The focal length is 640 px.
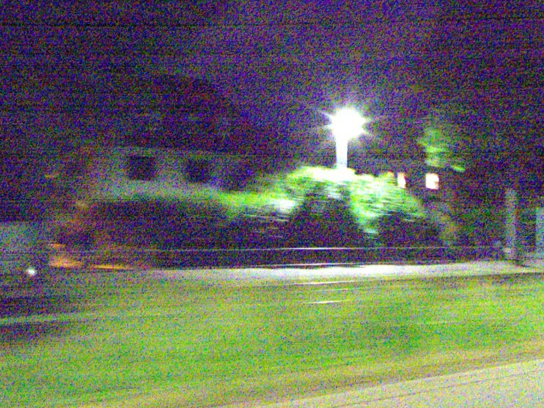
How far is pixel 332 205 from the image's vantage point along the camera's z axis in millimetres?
29288

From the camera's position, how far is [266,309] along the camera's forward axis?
23.2 ft

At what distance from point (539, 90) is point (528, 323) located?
66.4 ft

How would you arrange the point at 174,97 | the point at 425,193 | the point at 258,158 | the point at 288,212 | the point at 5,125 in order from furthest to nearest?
the point at 425,193 > the point at 174,97 > the point at 258,158 > the point at 288,212 > the point at 5,125

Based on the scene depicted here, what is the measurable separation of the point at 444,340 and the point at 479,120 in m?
18.2

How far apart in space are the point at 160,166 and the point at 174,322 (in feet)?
99.1

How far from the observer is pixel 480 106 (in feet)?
79.4

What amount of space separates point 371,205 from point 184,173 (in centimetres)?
1109

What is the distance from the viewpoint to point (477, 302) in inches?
340

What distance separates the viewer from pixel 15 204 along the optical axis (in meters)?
20.0

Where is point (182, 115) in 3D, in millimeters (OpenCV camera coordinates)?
(-5318, -5012, 37545)

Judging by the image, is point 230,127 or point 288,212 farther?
point 230,127

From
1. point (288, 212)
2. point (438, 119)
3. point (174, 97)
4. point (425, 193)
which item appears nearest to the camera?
point (438, 119)

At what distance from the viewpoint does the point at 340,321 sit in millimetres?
6855

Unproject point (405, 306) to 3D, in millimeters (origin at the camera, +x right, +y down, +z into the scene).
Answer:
(1477, 1140, 7827)

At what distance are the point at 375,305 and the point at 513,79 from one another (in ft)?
82.6

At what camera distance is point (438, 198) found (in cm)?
5164

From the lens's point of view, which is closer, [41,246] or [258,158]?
[41,246]

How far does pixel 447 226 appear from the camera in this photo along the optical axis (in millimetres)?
38453

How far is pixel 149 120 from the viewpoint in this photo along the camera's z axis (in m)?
36.2

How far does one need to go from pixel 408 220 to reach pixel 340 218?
159 inches

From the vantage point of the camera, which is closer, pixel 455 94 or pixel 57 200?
pixel 57 200

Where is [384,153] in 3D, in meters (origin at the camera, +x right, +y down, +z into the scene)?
(7.57, -3.44, 47.77)
